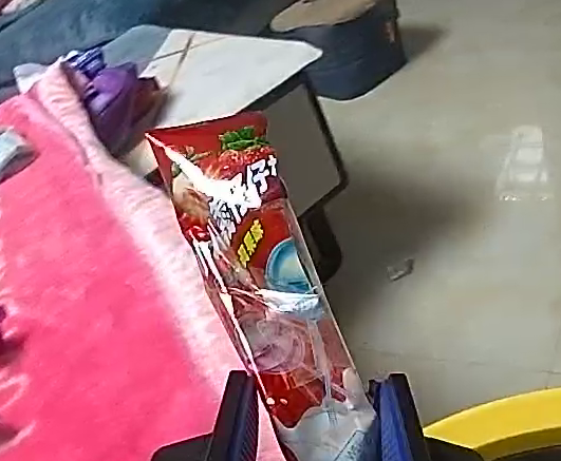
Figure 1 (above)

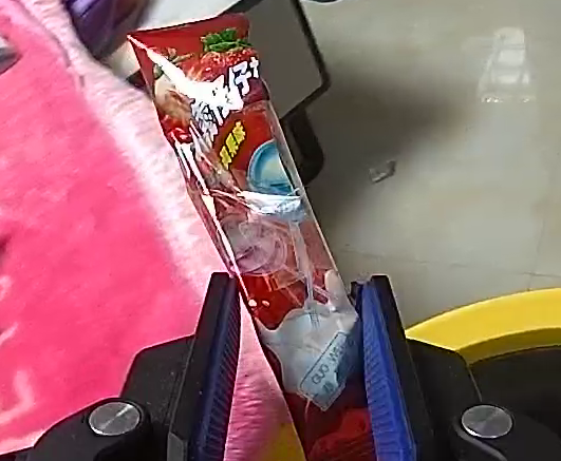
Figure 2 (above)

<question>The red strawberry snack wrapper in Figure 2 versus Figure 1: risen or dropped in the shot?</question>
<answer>risen</answer>
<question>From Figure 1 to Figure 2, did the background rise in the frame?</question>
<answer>yes</answer>
